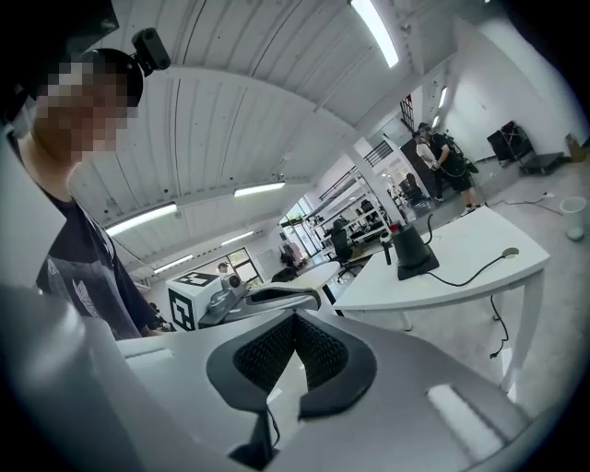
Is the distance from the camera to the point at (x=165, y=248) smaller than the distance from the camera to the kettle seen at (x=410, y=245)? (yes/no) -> no
